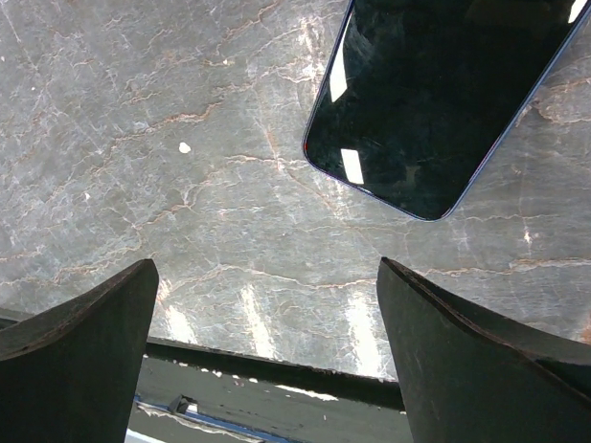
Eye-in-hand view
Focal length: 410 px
Prompt: Ranking the spot at pixel x=491, y=416 and the spot at pixel x=483, y=184 by distance from the camera, which comes out farther?
Response: the spot at pixel x=483, y=184

Prompt: Is the spot at pixel x=258, y=244 or is the spot at pixel x=238, y=114 the farther one from the camera?
Response: the spot at pixel x=258, y=244

Prompt: What is the distance between the camera and the spot at pixel x=43, y=336? Roughly is fine. Write numbers in words.
Response: three inches

Prompt: Need depth of the spot at pixel x=4, y=120 from the camera. Roughly is fine. Write numbers in words.
Response: eleven inches

Prompt: How far off is the spot at pixel x=93, y=303 from whoever took this picture? Roughly is fine. Write numbers in words.
Response: four inches

Prompt: what's the real distance the spot at pixel x=4, y=120 to the spot at pixel x=491, y=416
Roughly is fine. Write numbers in words.
Response: thirteen inches

Prompt: What's the spatial distance between the spot at pixel x=93, y=303 and the spot at pixel x=258, y=244? Roughly is fine. Write numbers in words.
Response: six inches

